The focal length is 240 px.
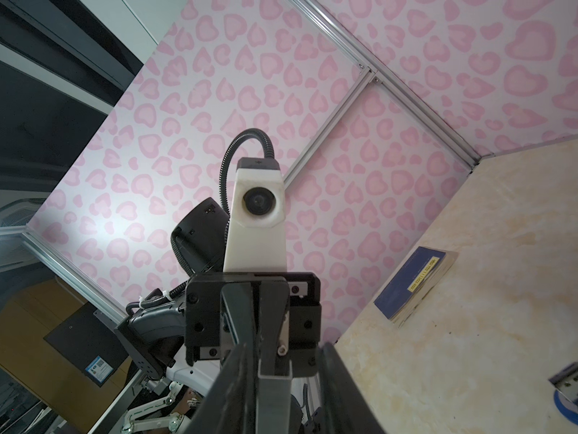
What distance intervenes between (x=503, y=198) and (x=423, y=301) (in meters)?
0.264

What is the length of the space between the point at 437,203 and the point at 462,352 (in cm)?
49.3

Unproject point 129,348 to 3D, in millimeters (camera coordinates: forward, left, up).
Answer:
(403, 272, -210)

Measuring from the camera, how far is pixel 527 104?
0.525 m

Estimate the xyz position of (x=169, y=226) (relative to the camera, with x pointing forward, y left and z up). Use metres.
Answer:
(0.754, 0.380, -0.027)

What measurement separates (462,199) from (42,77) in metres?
2.318

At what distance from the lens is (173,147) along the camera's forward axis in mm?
742

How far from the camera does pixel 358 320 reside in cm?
67.2

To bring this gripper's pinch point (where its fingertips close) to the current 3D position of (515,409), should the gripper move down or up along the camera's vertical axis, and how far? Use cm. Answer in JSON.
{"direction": "down", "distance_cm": 16.1}

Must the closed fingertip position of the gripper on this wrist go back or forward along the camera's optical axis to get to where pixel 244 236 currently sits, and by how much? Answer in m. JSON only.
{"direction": "forward", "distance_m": 0.076}

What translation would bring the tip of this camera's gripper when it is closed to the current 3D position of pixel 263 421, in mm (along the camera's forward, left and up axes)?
(-2, 6, -22)

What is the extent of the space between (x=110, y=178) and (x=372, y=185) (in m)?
0.816

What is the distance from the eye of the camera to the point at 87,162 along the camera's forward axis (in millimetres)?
731

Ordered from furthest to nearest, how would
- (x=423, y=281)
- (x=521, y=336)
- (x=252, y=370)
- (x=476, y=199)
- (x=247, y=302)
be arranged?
1. (x=476, y=199)
2. (x=423, y=281)
3. (x=521, y=336)
4. (x=247, y=302)
5. (x=252, y=370)

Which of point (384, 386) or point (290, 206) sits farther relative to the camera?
point (290, 206)

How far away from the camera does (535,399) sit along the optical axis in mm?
284

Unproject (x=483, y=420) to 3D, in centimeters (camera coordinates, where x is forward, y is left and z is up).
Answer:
(30.9, -24.2, -23.8)

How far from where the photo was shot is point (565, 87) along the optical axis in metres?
0.456

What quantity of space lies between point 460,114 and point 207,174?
730 mm

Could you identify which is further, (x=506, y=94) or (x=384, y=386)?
(x=506, y=94)

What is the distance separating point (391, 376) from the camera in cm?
46.3

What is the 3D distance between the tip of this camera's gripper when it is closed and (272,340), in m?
0.033

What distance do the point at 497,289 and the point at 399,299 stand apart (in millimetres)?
193

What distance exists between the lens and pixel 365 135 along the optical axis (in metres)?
0.757

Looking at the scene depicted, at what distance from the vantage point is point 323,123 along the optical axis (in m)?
0.720

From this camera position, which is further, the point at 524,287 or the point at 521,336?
the point at 524,287

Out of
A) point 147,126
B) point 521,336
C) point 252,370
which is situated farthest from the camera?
point 147,126
